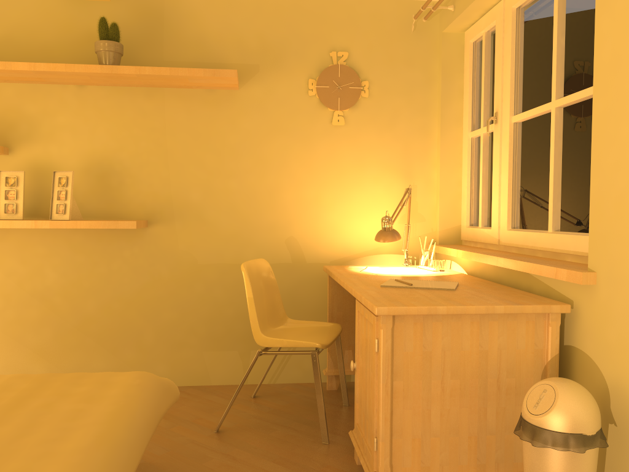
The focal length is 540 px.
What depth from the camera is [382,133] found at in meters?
3.27

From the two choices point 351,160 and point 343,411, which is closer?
point 343,411

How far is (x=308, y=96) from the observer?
3214 millimetres

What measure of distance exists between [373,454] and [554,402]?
0.63m

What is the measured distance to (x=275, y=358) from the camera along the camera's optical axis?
299cm

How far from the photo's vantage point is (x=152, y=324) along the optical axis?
125 inches

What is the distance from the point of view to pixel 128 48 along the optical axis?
10.2 ft

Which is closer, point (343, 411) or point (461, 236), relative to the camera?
point (343, 411)

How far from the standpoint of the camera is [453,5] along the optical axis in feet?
9.94

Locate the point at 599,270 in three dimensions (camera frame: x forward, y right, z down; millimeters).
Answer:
(1743, 913, 109)

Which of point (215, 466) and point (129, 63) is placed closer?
point (215, 466)

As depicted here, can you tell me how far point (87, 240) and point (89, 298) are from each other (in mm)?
332

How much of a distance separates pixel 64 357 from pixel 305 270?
1.48 m

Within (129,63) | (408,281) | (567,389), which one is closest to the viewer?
(567,389)

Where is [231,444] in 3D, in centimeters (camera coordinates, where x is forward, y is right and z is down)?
(241, -37, 92)

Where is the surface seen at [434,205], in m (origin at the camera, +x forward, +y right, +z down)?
(3.32, 0.73, -0.19)

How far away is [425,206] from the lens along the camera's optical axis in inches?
131

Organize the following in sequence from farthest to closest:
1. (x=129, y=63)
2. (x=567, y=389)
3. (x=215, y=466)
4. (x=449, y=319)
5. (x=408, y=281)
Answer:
(x=129, y=63) → (x=408, y=281) → (x=215, y=466) → (x=449, y=319) → (x=567, y=389)

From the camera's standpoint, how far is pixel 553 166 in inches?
89.3

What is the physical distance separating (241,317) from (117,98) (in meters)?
1.45

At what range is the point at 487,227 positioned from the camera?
2.96 m

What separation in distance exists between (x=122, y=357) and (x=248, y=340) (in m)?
0.73

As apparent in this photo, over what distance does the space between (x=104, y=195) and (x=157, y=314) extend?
75cm
